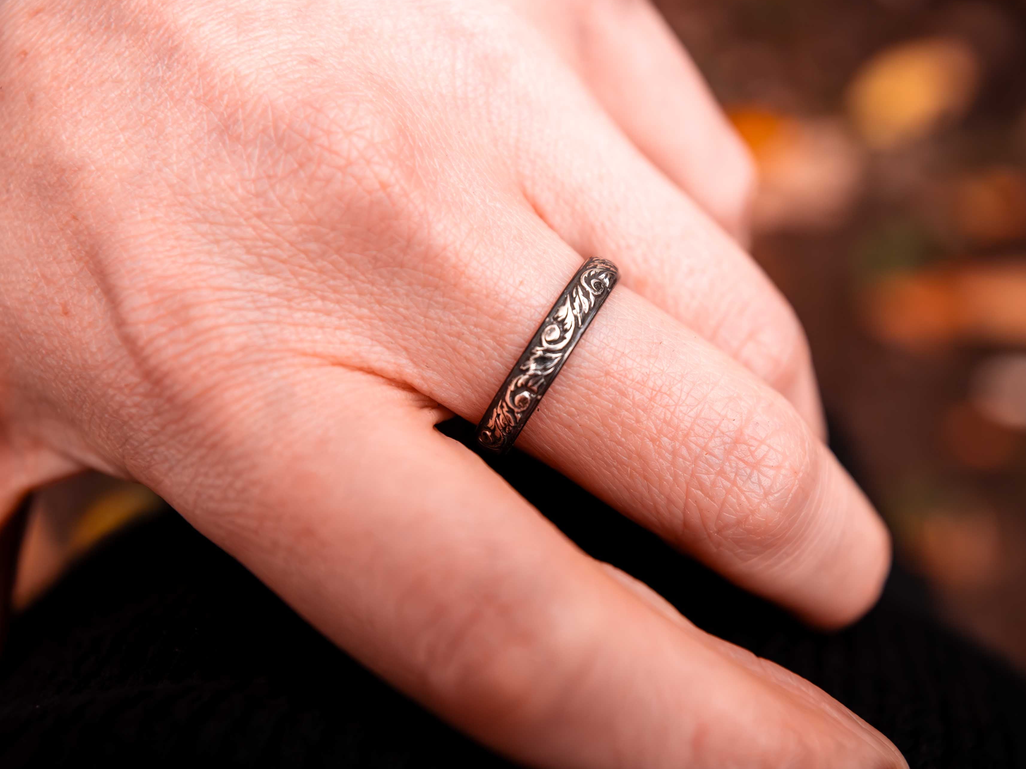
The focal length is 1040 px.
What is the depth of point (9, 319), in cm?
9.7
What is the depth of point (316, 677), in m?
0.10
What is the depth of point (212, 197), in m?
0.09
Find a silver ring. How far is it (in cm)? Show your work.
Location: (547, 354)
Edges: (485, 447), (607, 260)
Size in the image = √((607 - 485)² + (447 - 260)²) = 223 px
True size ≈ 2.0 cm
Distance from the camera = focal length × true size / size in the image = 1040 × 2.0 / 223 = 9.3 cm
